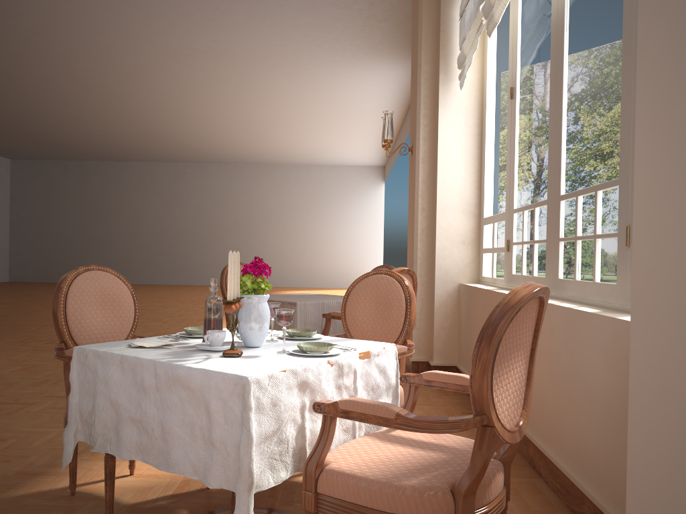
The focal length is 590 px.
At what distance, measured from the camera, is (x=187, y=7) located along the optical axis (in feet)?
23.8

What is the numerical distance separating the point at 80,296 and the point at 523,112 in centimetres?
271

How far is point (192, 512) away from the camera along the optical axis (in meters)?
2.27

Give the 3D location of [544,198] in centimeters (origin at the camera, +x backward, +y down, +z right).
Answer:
(-321, -36, 109)

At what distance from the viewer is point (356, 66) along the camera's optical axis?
9.34 m

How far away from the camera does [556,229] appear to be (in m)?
3.00

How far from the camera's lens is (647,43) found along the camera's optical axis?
3.62ft

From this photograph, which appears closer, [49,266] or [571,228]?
[571,228]

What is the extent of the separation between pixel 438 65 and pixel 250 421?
3972 mm

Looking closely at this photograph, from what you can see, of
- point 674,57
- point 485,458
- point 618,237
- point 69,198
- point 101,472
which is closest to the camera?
point 674,57

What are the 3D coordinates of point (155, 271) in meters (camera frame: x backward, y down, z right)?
(-19.40, 0.23, -6.14)

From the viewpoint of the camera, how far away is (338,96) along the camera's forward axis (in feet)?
36.4

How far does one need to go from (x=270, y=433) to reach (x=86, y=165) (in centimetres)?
1994

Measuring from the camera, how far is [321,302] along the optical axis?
4.16 m

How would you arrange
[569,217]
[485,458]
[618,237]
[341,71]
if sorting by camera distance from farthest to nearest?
1. [341,71]
2. [569,217]
3. [618,237]
4. [485,458]

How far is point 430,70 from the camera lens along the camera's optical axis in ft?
16.1

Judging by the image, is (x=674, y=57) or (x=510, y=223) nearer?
(x=674, y=57)

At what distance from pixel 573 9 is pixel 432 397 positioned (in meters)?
2.62

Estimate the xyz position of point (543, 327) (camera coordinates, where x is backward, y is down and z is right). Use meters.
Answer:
(-2.71, 0.29, 0.91)

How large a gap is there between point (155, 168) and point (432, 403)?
56.5 feet

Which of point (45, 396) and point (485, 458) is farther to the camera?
point (45, 396)

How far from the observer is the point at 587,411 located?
86.7 inches

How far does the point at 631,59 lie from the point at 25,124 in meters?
14.8
